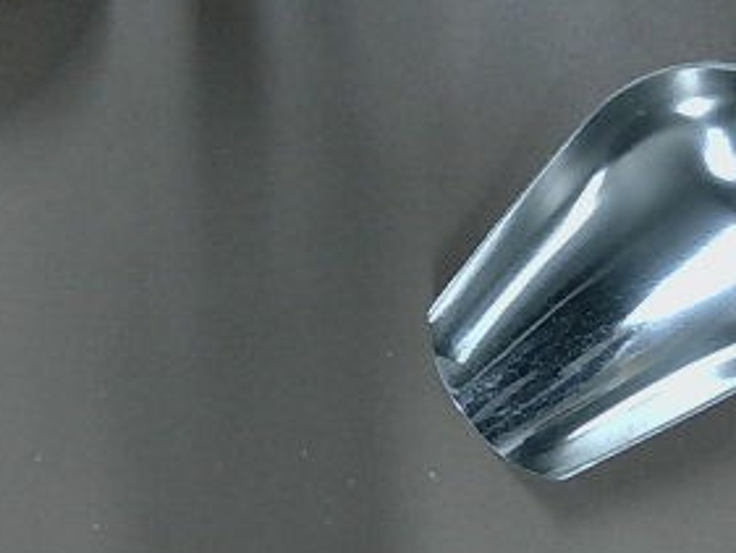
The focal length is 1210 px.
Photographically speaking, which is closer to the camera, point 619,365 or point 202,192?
point 619,365

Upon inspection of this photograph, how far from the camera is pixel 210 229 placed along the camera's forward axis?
42.7 centimetres

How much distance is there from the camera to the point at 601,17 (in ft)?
1.36

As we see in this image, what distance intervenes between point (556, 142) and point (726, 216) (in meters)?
0.07

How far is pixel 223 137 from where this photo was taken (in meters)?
0.43

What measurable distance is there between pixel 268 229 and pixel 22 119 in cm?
9.5

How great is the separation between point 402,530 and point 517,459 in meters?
0.05

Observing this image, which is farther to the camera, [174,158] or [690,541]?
[174,158]

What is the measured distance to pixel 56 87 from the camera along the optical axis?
1.454 ft

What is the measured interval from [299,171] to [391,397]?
8.4 cm

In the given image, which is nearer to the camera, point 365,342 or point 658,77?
point 658,77

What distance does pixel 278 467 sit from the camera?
413 millimetres

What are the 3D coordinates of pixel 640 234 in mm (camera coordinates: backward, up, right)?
(-379, 14, 86)

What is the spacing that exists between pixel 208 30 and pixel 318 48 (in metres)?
0.04

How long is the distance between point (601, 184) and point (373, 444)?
11.5 centimetres

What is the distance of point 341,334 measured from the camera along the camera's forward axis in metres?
0.41

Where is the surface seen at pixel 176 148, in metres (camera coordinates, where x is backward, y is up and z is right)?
(-0.433, 0.044, -0.065)

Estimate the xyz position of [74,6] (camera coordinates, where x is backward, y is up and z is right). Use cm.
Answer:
(-44.6, 9.3, -10.1)

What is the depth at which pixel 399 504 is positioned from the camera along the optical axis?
404 millimetres

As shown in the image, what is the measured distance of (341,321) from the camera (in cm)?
41.6

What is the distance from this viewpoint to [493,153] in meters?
0.41
